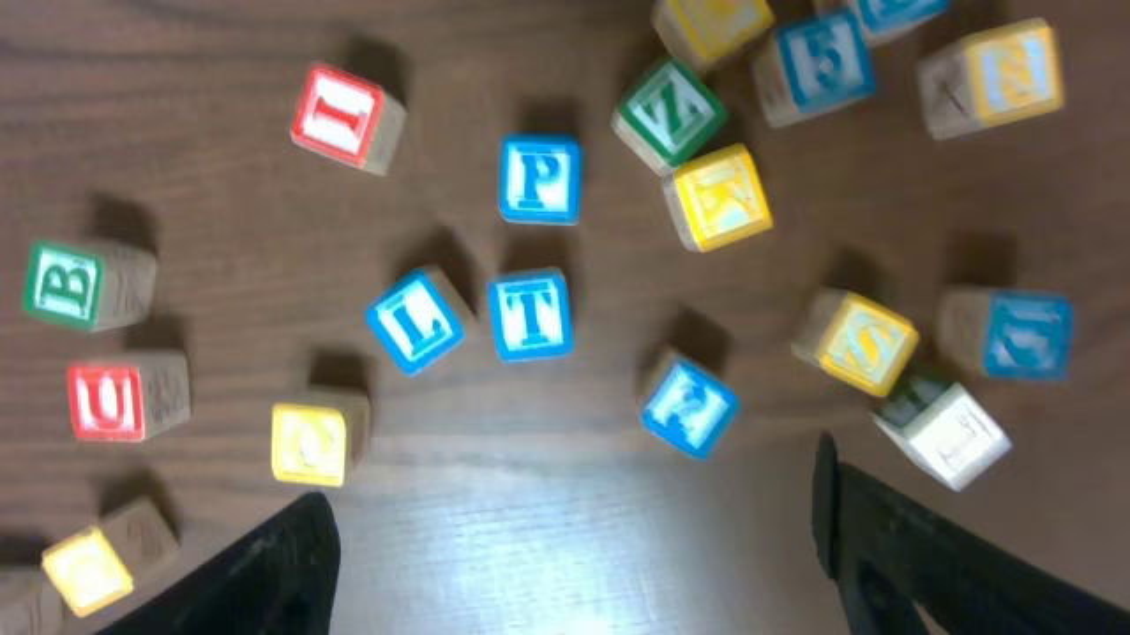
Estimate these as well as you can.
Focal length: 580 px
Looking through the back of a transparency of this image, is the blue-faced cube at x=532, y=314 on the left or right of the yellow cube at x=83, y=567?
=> Left.
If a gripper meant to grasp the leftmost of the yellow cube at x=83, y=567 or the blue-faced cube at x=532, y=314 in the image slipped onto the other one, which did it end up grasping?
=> The blue-faced cube.
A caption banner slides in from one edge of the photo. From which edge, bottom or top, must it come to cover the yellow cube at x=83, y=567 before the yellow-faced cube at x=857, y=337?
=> Bottom.
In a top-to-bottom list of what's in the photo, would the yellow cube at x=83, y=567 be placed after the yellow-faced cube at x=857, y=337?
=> Yes.
